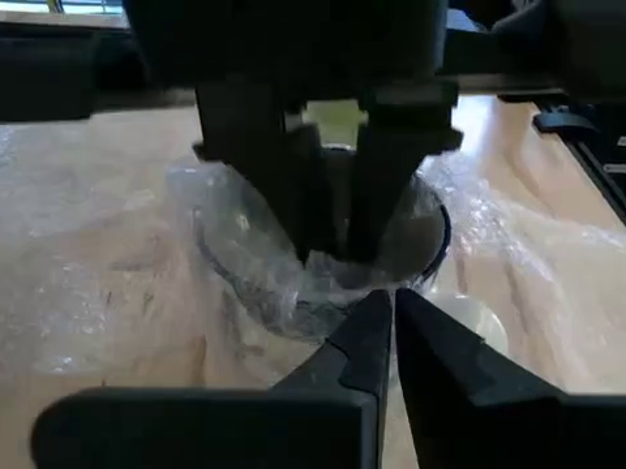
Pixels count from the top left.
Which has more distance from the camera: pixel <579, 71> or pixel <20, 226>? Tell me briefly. Of the pair pixel <20, 226> and pixel <579, 71>, the one farther out is pixel <20, 226>.
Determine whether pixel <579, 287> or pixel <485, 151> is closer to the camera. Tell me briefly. Between pixel <579, 287> and pixel <485, 151>, the one more in the foreground is pixel <579, 287>.
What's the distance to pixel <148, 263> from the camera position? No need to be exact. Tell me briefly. Pixel <148, 263> is at a depth of 283 millimetres.
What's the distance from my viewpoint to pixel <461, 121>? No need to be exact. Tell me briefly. In this image, the depth of pixel <461, 121> is roughly 420 millimetres.
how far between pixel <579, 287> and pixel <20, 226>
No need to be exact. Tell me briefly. In the real scene, pixel <579, 287> and pixel <20, 226> are separated by 381 millimetres, point to point.
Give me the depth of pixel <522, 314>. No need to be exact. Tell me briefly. The depth of pixel <522, 314> is 239 millimetres.
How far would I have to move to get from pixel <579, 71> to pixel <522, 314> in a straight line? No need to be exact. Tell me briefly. The distance from pixel <579, 71> to pixel <522, 314> is 170 millimetres.
